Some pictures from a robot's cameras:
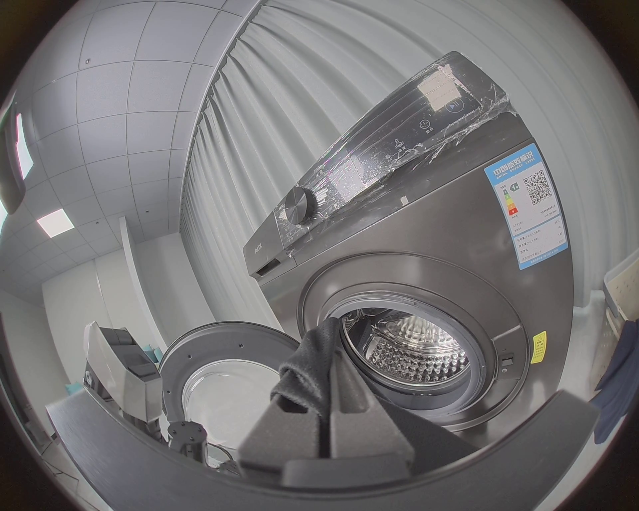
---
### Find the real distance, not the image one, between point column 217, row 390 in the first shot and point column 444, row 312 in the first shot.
18 in

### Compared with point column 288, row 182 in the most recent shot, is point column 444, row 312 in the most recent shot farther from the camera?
nope

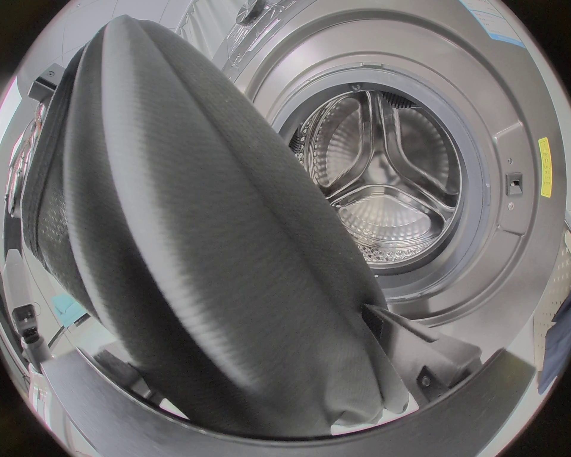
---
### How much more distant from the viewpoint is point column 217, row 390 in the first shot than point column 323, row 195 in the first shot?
2 in

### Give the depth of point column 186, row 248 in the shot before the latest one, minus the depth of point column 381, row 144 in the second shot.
127 in

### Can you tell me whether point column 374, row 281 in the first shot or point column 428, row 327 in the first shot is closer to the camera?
point column 374, row 281 in the first shot

